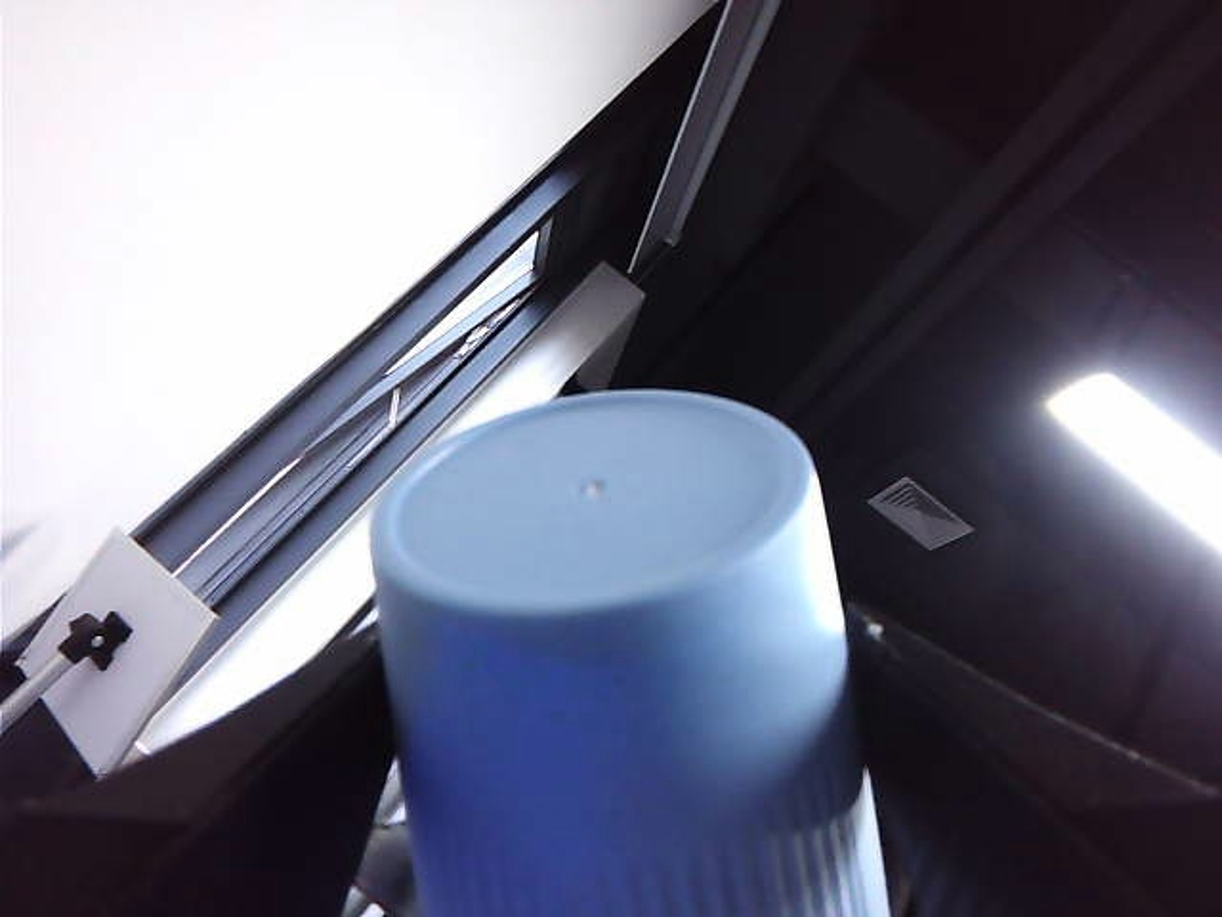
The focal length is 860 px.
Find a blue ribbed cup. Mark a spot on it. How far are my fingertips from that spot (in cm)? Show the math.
Where the fingertips would meet: at (624, 634), depth ≈ 13.3 cm
Blue ribbed cup: at (613, 621), depth ≈ 8.9 cm
Forward = object depth - fingertip depth = 8.9 - 13.3 = -4.4 cm
Right of the fingertips ≈ -0.1 cm
Down from the fingertips ≈ -1.0 cm
Distance = sqrt(forward^2 + right^2 + down^2) = sqrt((-4.4)^2 + (-0.1)^2 + (-1.0)^2) = 4.5 cm
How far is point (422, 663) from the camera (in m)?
0.097
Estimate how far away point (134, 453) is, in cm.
117.6
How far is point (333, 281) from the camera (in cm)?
138.6
